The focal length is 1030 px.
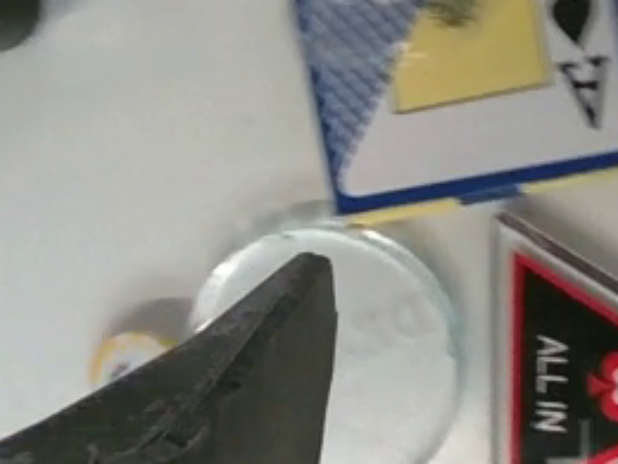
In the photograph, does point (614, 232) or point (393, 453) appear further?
point (393, 453)

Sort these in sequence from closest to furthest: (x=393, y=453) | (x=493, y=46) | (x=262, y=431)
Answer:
(x=262, y=431) < (x=493, y=46) < (x=393, y=453)

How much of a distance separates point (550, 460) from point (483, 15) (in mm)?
95

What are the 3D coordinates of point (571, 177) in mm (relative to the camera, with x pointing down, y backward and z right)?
(-11, -209, 55)

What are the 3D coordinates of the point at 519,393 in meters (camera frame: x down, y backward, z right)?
(0.034, -0.215, 0.045)

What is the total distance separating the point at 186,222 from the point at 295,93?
1.60 inches

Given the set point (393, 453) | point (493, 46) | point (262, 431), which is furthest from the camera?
point (393, 453)

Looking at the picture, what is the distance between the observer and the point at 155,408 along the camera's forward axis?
9.3 cm

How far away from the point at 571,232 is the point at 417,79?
4.7cm

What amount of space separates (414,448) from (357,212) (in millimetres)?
57

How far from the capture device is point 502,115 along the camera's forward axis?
193 millimetres

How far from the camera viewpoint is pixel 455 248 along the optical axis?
0.222 metres

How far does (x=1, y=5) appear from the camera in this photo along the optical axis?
0.219m

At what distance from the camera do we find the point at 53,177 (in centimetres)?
25.8

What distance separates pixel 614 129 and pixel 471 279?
0.168ft

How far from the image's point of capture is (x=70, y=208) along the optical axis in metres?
0.257

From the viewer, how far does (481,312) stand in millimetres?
221

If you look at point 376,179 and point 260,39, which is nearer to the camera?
point 376,179

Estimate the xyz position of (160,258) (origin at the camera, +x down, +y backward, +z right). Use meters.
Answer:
(0.006, -0.251, -0.033)

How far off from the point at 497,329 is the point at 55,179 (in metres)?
0.112

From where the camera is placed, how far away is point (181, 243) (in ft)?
0.813

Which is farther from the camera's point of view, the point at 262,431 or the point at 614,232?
the point at 614,232

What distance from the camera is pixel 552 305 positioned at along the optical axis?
21.0 centimetres
